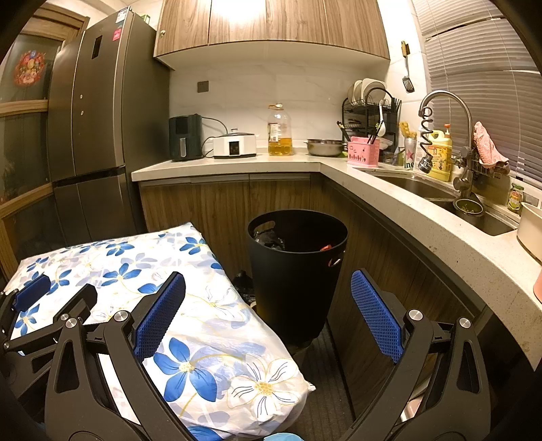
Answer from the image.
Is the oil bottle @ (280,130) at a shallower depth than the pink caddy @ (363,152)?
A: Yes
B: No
B: No

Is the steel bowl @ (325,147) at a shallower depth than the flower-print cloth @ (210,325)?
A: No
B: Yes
A: No

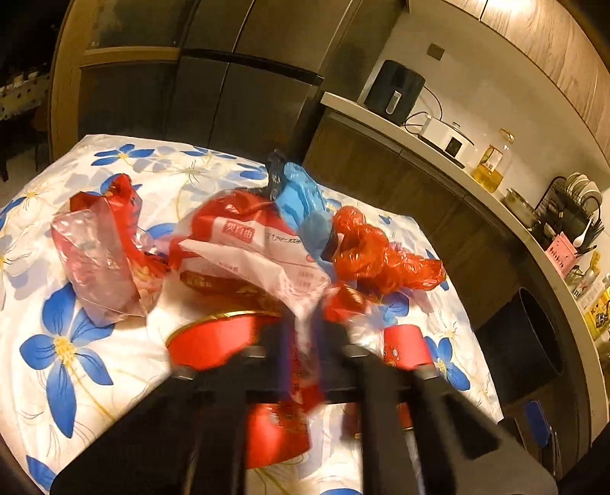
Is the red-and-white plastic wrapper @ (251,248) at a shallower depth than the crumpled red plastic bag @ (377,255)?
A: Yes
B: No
A: Yes

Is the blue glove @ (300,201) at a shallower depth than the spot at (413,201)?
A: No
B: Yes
B: Yes

